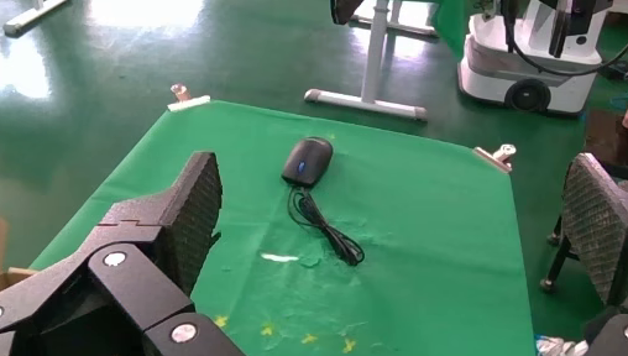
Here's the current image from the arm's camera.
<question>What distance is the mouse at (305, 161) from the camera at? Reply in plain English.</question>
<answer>The mouse at (305, 161) appears at a camera distance of 863mm.</answer>
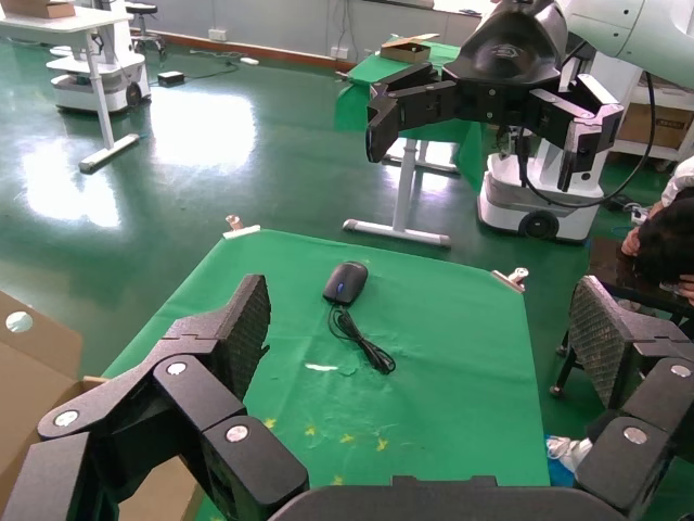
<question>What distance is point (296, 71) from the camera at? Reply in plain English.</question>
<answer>Point (296, 71) appears at a camera distance of 4903mm.</answer>
